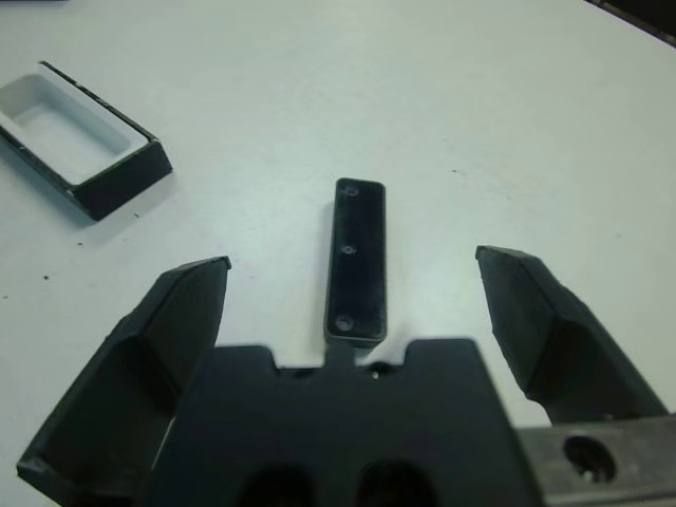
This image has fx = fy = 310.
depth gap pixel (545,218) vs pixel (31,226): 4 cm
